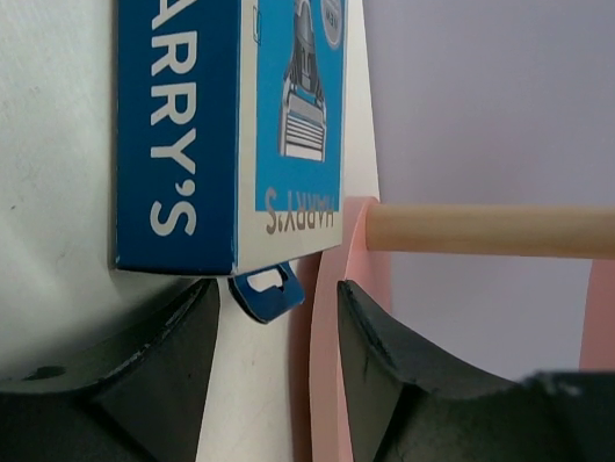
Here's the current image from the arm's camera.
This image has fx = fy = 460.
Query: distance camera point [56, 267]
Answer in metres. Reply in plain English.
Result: The range from the camera to point [56, 267] is 0.099 metres.
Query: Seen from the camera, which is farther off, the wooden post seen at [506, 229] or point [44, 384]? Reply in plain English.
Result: Depth comparison of the wooden post seen at [506, 229] and point [44, 384]: the farther is the wooden post seen at [506, 229].
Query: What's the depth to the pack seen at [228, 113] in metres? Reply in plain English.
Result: The range from the camera to the pack seen at [228, 113] is 0.104 metres.
